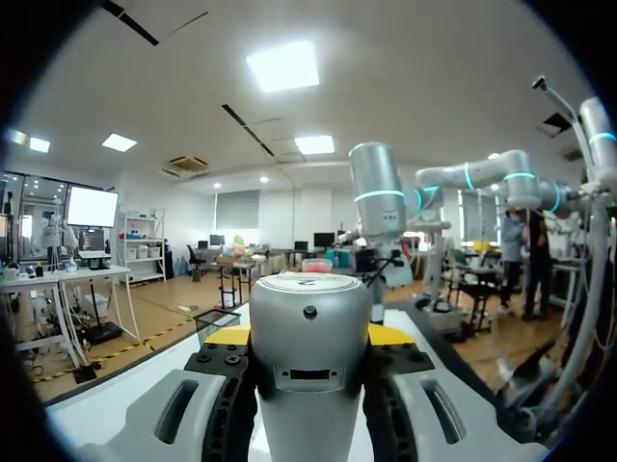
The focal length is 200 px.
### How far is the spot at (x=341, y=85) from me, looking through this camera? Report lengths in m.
1.72

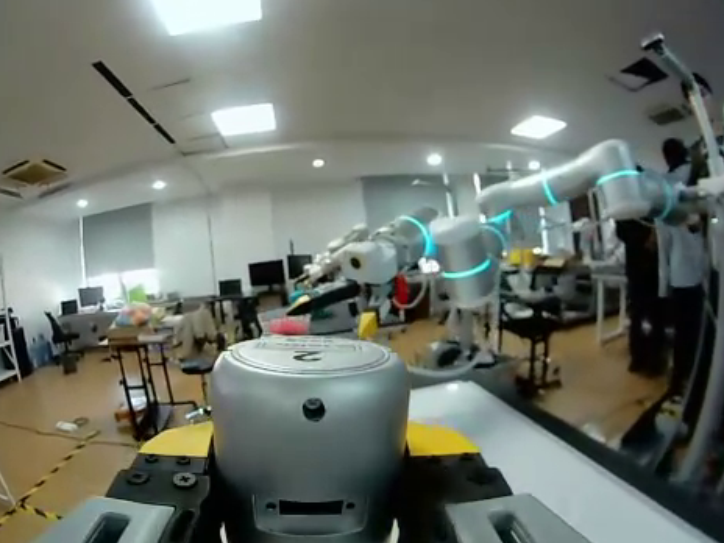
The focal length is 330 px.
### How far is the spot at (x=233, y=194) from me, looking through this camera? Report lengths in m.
4.53

